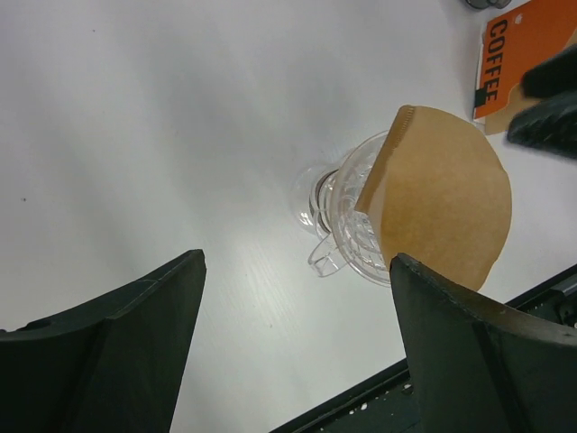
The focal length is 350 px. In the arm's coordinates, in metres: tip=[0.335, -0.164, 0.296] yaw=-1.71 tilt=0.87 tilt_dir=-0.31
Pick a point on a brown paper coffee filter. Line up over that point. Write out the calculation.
Brown paper coffee filter: pixel (435, 198)
Spot straight below the gripper: (253, 229)
Error right in the image ≈ 0.087 m
Error up in the image ≈ 0.028 m
Image right, in the arm's axes = (cos(yaw), sin(yaw)) = (cos(-1.71), sin(-1.71)) = (-0.139, -0.990)
Image up, in the arm's axes = (-sin(yaw), cos(yaw)) = (0.990, -0.139)
Move = error right × image right + error up × image up = 0.087 × (-0.139, -0.990) + 0.028 × (0.990, -0.139) = (0.016, -0.090) m
Goal = tip + move = (0.335, -0.164) + (0.016, -0.090) = (0.351, -0.254) m
Distance to move = √(0.016² + (-0.090)²) = 0.091 m
Lined up before moving (within 0.02 m)? 0.091 ≥ 0.02, so no
